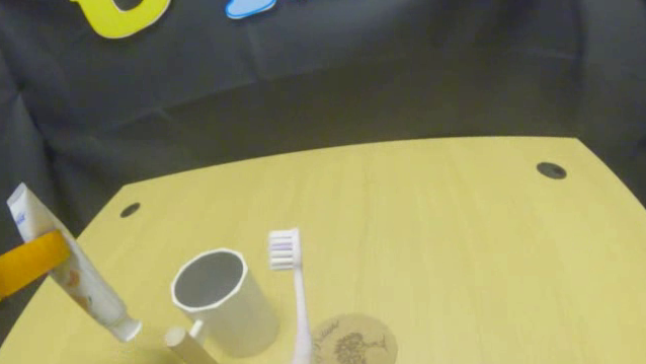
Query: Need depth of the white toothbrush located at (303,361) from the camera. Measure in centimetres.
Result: Approximately 12.7 cm.
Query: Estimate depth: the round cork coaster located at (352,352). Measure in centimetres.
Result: Roughly 26.0 cm.
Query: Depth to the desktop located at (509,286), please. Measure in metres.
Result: Close to 0.295 m.
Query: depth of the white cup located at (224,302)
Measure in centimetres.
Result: I'd estimate 22.9 cm.
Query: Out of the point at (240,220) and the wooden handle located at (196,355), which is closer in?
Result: That would be the wooden handle located at (196,355).
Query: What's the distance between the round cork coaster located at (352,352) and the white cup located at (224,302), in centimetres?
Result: It's about 13.2 cm.
